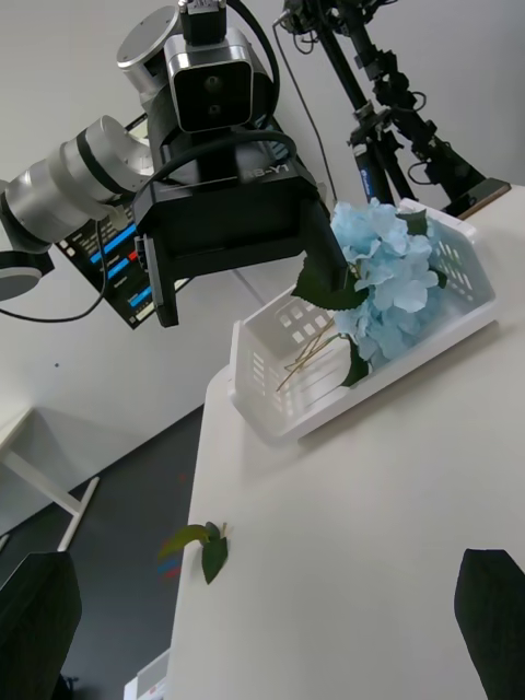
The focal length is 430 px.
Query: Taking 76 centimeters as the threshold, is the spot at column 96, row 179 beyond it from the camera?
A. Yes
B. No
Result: B
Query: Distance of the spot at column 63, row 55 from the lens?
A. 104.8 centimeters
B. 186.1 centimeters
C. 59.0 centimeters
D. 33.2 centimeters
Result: B
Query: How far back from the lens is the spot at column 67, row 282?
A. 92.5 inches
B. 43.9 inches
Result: A
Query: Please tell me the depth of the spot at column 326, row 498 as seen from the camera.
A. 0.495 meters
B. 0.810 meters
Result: A
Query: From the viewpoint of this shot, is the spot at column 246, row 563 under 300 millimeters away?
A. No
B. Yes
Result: A
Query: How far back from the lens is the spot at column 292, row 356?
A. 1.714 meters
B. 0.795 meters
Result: B
